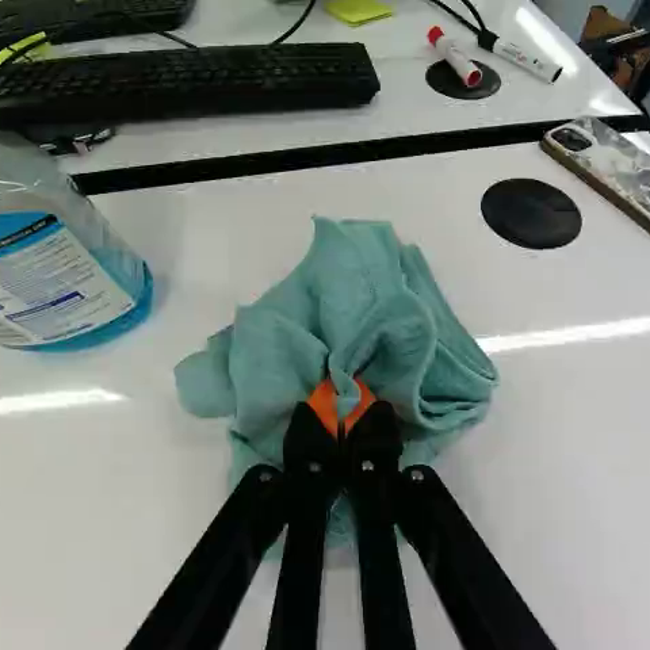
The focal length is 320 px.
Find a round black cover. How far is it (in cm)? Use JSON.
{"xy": [531, 211], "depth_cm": 29.9}
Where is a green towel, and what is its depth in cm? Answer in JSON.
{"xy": [345, 291], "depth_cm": 16.2}
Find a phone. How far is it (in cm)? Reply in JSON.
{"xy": [633, 176], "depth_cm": 30.7}
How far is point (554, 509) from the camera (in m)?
0.19
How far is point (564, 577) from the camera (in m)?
0.18
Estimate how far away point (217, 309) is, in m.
0.26
